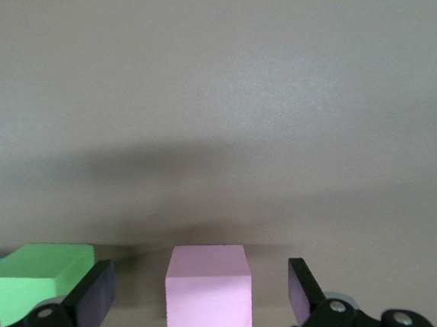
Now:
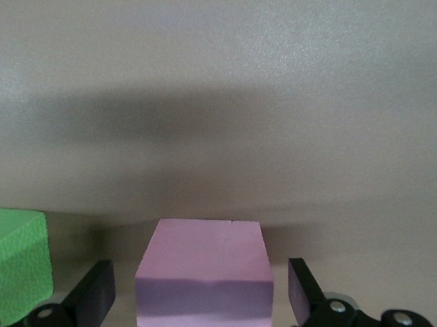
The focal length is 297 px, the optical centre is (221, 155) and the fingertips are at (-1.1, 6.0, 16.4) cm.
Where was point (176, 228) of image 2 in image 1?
[186, 251]
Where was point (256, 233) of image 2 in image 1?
[241, 252]
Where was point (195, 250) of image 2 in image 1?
[202, 263]
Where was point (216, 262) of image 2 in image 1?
[216, 269]
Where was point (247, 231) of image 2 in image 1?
[234, 251]
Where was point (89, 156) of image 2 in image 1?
[115, 197]
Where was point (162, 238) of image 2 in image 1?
[177, 257]
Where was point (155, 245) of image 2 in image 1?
[173, 262]
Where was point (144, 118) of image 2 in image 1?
[152, 165]
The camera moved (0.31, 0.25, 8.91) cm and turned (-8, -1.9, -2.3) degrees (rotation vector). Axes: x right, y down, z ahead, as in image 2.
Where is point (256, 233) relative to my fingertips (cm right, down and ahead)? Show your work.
In image 1: (241, 252)
Lens distortion: small
With the camera's turn undone = (241, 252) rotated by (8, 1.9, 2.3) degrees = (247, 209)
Shift in y = 209 - 233 = -24 px
Pixels from centre = 209 - 155 = 54 px
Depth = (focal length * move down - pixels from centre * move ahead) / shift = (297 * 0.25 - 54 * 8.91) / (-24) = (74.25 - 481.14) / (-24) = -406.89 / (-24) = 17.0 cm
Right of the camera = (x - centre x) * depth / focal length = (256 - 221) * 17.0 / 297 = 2.0 cm
Down from the camera = (y - centre y) * depth / focal length = (233 - 155) * 17.0 / 297 = 4.5 cm
Offset = (right, down, depth) - fingertips = (2.0, 4.5, 17.0) - (-1.1, 6.0, 16.4) = (3.1, -1.5, 0.6) cm
If I closed now, would that point be between the fingertips? maybe
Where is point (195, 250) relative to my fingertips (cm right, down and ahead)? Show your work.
In image 1: (202, 263)
Lens distortion: small
With the camera's turn undone = (202, 263) rotated by (8, 1.9, 2.3) degrees = (209, 217)
Shift in y = 217 - 250 = -33 px
Pixels from centre = 217 - 155 = 62 px
Depth = (focal length * move down - pixels from centre * move ahead) / shift = (297 * 0.25 - 62 * 8.91) / (-33) = (74.25 - 552.42) / (-33) = -478.17 / (-33) = 14.5 cm
Right of the camera = (x - centre x) * depth / focal length = (195 - 221) * 14.5 / 297 = -1.3 cm
Down from the camera = (y - centre y) * depth / focal length = (250 - 155) * 14.5 / 297 = 4.6 cm
Offset = (right, down, depth) - fingertips = (-1.3, 4.6, 14.5) - (-1.1, 6.0, 16.4) = (-0.2, -1.4, -1.9) cm
If I closed now, would that point be between the fingertips? maybe
